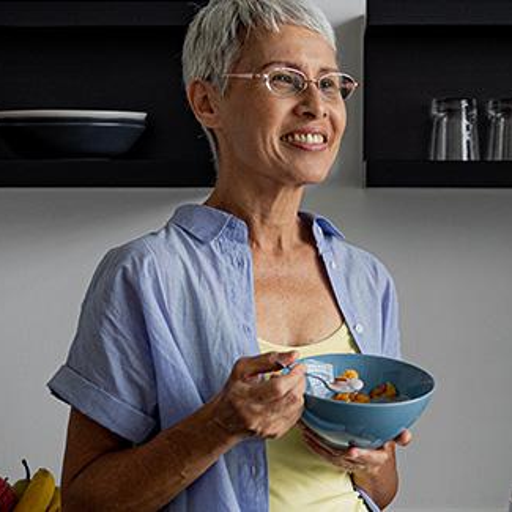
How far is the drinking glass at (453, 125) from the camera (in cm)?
216.6
